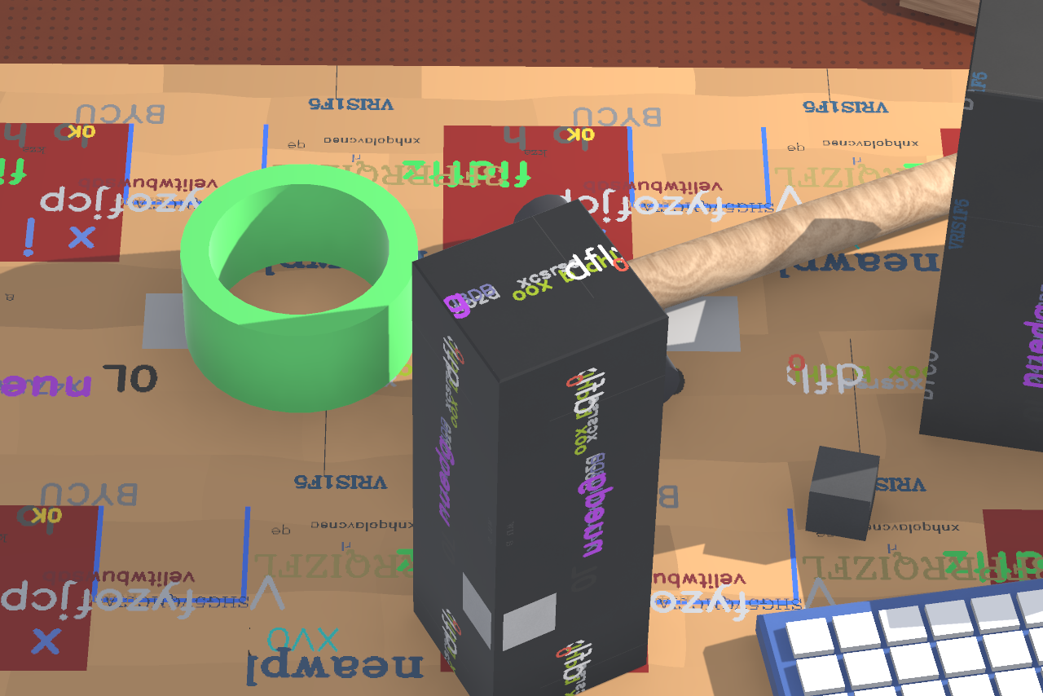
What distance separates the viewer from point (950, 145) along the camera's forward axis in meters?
1.82

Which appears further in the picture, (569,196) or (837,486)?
(569,196)

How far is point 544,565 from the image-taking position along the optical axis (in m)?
1.54

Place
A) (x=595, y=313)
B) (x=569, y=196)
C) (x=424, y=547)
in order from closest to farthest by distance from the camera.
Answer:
(x=595, y=313)
(x=424, y=547)
(x=569, y=196)

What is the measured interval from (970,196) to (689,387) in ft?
0.59

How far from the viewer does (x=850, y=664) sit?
1601mm

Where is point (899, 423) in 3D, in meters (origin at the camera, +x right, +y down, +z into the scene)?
(0.160, 0.032, 1.709)

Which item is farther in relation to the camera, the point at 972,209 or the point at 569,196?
the point at 569,196

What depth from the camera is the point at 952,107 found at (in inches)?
72.35

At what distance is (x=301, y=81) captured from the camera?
72.51 inches

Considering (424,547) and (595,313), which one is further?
(424,547)

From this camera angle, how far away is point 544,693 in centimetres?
159.7

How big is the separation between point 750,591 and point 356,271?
240 mm

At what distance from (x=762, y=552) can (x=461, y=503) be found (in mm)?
179

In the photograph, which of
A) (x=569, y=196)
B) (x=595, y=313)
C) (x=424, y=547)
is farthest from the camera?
(x=569, y=196)

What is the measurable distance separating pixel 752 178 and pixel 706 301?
0.08 m

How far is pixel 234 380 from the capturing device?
5.589ft

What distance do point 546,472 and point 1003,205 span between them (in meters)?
0.23

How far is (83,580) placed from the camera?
5.396 feet

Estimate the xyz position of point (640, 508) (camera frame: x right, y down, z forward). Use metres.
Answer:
(0.045, 0.061, 1.542)

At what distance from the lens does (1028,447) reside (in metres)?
1.70

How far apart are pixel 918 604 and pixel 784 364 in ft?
0.49

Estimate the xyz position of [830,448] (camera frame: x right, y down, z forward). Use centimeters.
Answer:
(12.7, 4.1, 166.6)
